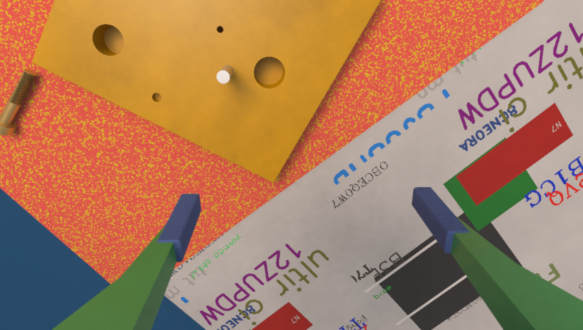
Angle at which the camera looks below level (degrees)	70°
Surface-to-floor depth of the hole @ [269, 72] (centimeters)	2.2cm
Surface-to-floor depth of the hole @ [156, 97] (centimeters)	0.7cm
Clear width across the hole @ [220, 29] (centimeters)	0.4cm
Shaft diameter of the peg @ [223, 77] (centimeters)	0.8cm
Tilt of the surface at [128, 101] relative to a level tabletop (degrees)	0°
